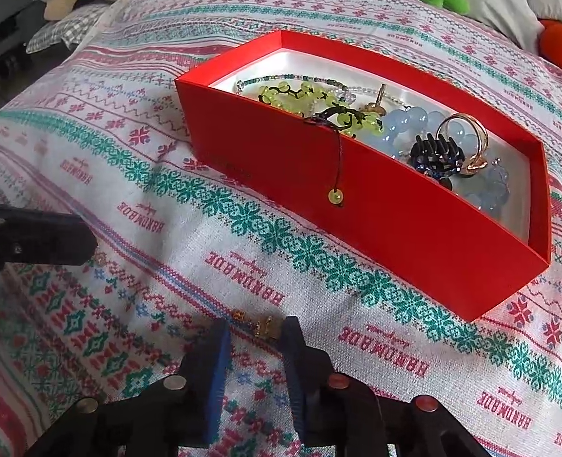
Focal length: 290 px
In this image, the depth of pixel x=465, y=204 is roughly 0.081m.
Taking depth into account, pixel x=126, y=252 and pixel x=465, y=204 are 0.151m apart.
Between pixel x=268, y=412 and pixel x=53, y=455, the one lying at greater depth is pixel x=268, y=412.
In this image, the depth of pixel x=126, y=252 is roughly 0.137m.
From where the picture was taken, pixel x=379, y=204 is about 0.105m away.
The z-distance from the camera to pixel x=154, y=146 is 0.181m.
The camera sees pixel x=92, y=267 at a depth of 0.130m.
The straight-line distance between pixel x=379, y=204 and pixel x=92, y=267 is 0.141m.
